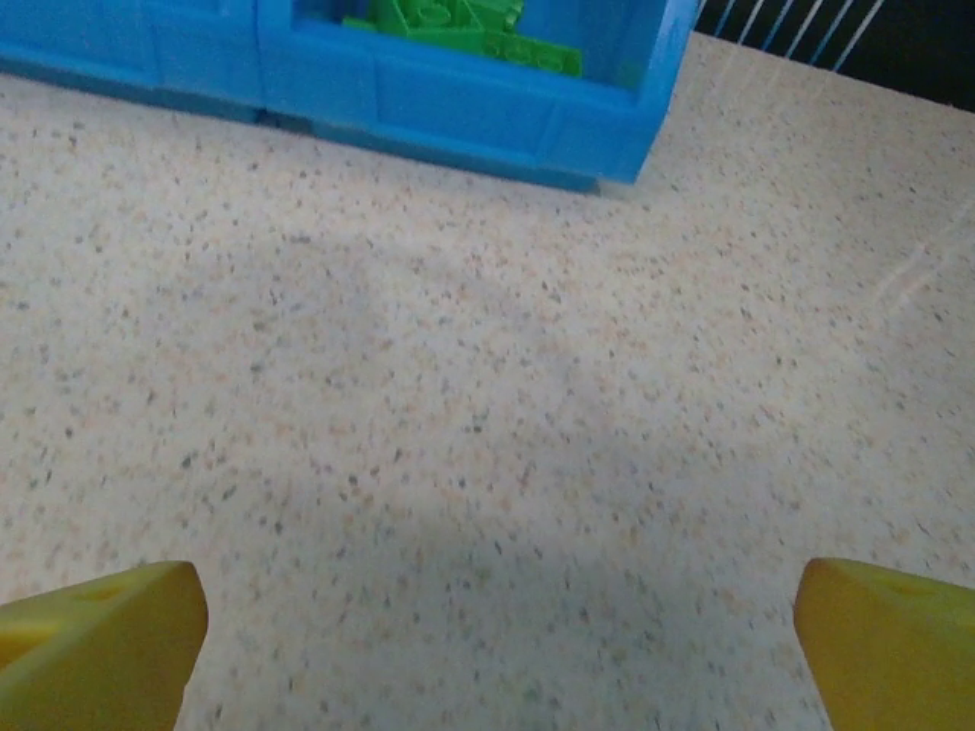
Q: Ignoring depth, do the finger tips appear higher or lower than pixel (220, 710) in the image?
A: higher
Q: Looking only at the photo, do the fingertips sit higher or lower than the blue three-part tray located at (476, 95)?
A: lower
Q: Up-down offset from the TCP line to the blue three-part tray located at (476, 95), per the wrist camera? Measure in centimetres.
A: up: 6.7 cm
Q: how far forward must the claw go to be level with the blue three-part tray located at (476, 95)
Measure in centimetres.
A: about 16.8 cm
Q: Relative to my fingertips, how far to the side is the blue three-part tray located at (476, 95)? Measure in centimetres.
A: left: 0.7 cm
